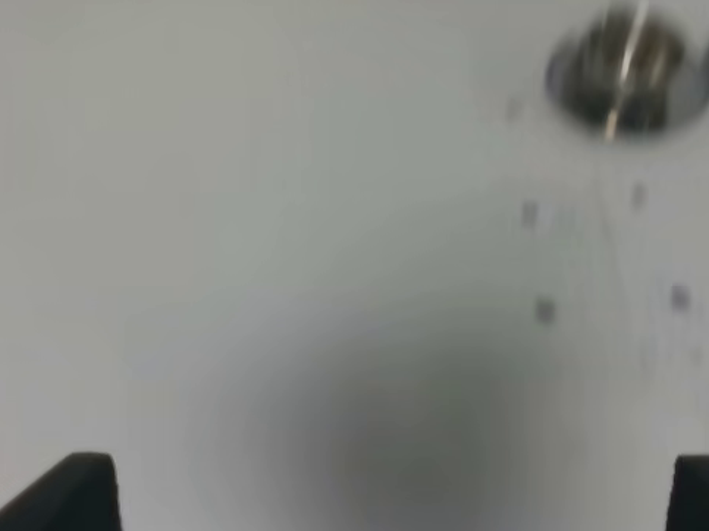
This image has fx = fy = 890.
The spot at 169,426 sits 41 centimetres from the camera.
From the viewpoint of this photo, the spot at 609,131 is 48 centimetres away.
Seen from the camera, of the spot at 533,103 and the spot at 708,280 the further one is the spot at 533,103.
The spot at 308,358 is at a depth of 43 centimetres.
